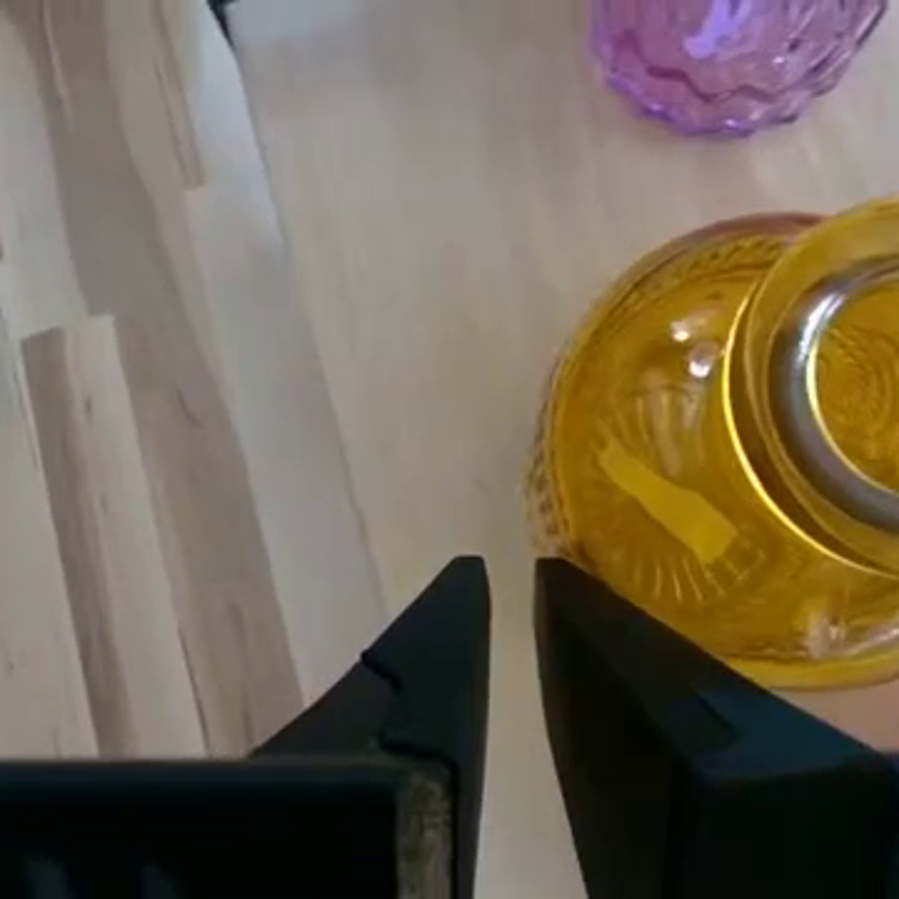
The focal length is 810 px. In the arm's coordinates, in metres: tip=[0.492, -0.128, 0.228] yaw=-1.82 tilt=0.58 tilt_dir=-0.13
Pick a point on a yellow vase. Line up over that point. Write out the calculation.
Yellow vase: at (865, 398)
Spot straight below the gripper: (518, 616)
Offset right in the picture ≈ 0.042 m
Offset up in the picture ≈ 0.022 m
Picture right, in the arm's axes = (cos(yaw), sin(yaw)) = (cos(-1.82), sin(-1.82)) = (-0.247, -0.969)
Picture up, in the arm's axes = (-sin(yaw), cos(yaw)) = (0.969, -0.247)
Move = offset right × picture right + offset up × picture up = 0.042 × (-0.247, -0.969) + 0.022 × (0.969, -0.247) = (0.011, -0.046) m
New position = tip + move = (0.492, -0.128) + (0.011, -0.046) = (0.503, -0.174) m
Distance to move = √(0.011² + (-0.046)²) = 0.047 m
Already lined up (within 0.02 m)? 0.047 ≥ 0.02, so no
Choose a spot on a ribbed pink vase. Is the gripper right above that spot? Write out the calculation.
Ribbed pink vase: at (720, 63)
Spot straight below the gripper: (518, 616)
Offset right in the picture ≈ 0.048 m
Offset up in the picture ≈ 0.117 m
Picture right, in the arm's axes = (cos(yaw), sin(yaw)) = (cos(-1.82), sin(-1.82)) = (-0.247, -0.969)
Picture up, in the arm's axes = (-sin(yaw), cos(yaw)) = (0.969, -0.247)
Move = offset right × picture right + offset up × picture up = 0.048 × (-0.247, -0.969) + 0.117 × (0.969, -0.247) = (0.102, -0.075) m
New position = tip + move = (0.492, -0.128) + (0.102, -0.075) = (0.594, -0.203) m
Distance to move = √(0.102² + (-0.075)²) = 0.127 m
Lined up (within 0.02 m)? 0.127 ≥ 0.02, so no
